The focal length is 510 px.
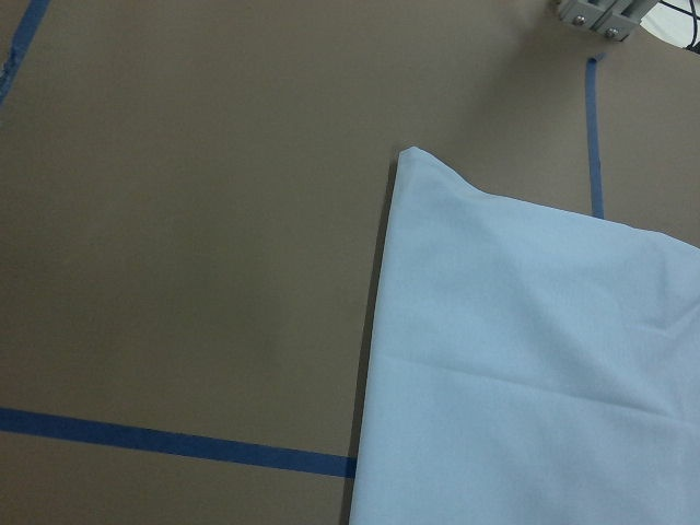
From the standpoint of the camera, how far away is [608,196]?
15.12 inches

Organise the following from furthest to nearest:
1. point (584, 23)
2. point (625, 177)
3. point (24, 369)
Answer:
point (584, 23) > point (625, 177) > point (24, 369)

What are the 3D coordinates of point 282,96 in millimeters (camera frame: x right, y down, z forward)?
(-45, -111, 335)

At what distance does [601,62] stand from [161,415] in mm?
434

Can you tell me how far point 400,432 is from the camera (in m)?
0.28

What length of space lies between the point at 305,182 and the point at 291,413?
0.14 metres

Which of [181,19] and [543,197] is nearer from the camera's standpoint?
[181,19]

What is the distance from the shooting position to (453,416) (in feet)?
0.94

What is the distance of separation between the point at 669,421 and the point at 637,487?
0.05 metres

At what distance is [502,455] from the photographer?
0.29 meters

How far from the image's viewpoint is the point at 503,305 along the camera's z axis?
323mm

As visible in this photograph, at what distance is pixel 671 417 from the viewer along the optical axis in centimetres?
32.7

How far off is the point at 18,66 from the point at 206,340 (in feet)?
0.64

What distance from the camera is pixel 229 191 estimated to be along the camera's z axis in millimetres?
302

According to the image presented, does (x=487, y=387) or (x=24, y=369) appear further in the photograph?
(x=487, y=387)

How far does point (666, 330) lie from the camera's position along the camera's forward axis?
1.155 feet

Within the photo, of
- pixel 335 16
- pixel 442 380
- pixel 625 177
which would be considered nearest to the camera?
pixel 442 380

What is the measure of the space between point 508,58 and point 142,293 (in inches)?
12.82

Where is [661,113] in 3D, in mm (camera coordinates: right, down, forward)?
(264, -130, 432)

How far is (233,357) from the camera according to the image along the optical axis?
271mm

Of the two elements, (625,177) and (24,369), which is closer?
(24,369)

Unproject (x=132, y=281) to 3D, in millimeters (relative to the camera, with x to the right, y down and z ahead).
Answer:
(-116, 9, 270)

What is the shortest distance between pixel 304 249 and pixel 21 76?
0.629 feet
